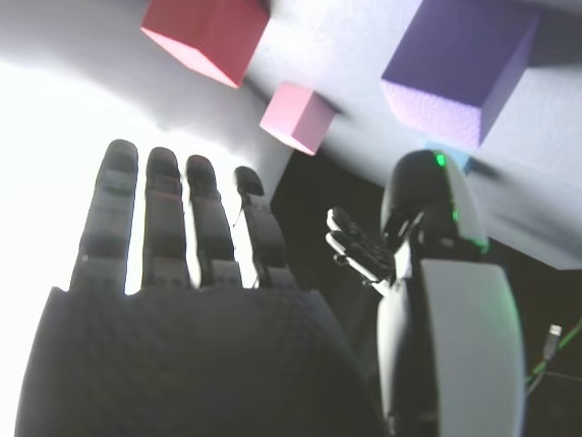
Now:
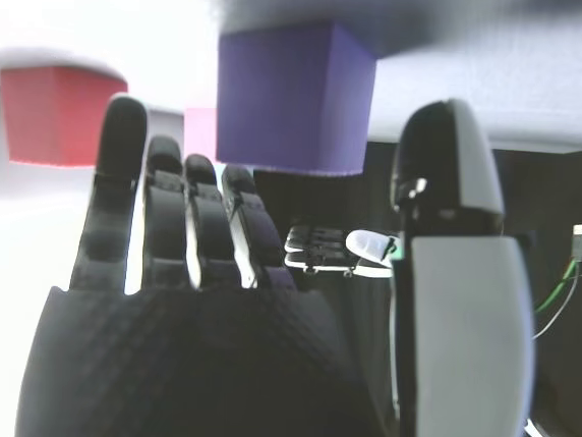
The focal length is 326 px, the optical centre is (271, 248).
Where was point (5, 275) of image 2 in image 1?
[35, 136]
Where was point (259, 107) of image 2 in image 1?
[446, 43]
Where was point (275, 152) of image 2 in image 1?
[446, 82]
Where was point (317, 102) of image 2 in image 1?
[503, 56]
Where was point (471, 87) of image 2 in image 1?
[568, 134]
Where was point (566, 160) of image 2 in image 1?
[554, 276]
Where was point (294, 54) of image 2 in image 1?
[496, 14]
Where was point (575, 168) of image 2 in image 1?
[559, 286]
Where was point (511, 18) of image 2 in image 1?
out of view
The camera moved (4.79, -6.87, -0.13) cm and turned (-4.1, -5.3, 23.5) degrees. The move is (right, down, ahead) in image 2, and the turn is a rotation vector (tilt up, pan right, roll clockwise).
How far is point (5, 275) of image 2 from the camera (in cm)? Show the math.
Match in image 1: (35, 136)
Lens distortion: too large to triangulate
Estimated depth ≈ 34.9 cm
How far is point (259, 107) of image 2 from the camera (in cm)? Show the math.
Match in image 1: (446, 43)
Lens distortion: too large to triangulate
Estimated depth ≈ 12.2 cm
